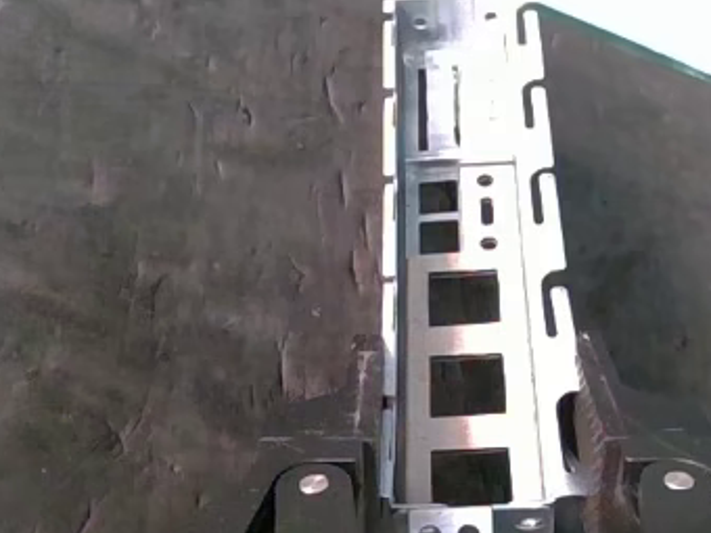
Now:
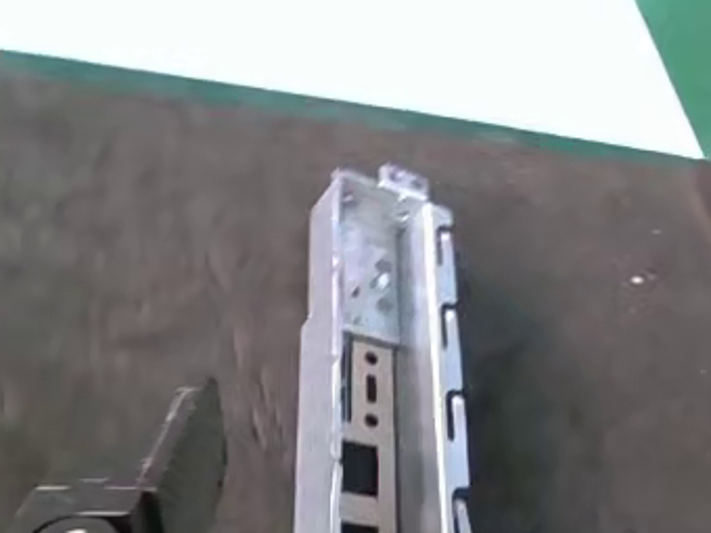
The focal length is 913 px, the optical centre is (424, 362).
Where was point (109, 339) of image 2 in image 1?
[213, 146]
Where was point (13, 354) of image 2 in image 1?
[110, 136]
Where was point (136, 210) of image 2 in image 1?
[258, 24]
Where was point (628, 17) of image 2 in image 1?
out of view
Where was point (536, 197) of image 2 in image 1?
[667, 113]
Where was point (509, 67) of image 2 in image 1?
[626, 25]
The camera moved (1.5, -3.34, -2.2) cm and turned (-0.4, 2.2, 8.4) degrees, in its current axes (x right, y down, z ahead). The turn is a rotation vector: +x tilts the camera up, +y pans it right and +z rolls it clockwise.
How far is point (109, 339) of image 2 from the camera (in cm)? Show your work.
In image 1: (213, 146)
Lens distortion: small
Corrected for the turn = (213, 146) rotated by (0.4, -2.2, -8.4) degrees = (145, 173)
Parallax in y = 173 − 339 = -166 px
Pixels from centre = 173 − 362 = -189 px
Depth = (focal length × move down − pixels from centre × move ahead) / parallax = (913 × (-3.34) − (-189) × (-2.2)) / (-166) = (-3049.42 − 415.8) / (-166) = -3465.22 / (-166) = 20.9 cm
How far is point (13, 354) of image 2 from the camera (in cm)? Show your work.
In image 1: (110, 136)
Lens distortion: small
Corrected for the turn = (110, 136) rotated by (0.4, -2.2, -8.4) degrees = (39, 178)
Parallax in y = 178 − 354 = -176 px
Pixels from centre = 178 − 362 = -184 px
Depth = (focal length × move down − pixels from centre × move ahead) / parallax = (913 × (-3.34) − (-184) × (-2.2)) / (-176) = (-3049.42 − 404.8) / (-176) = -3454.22 / (-176) = 19.6 cm
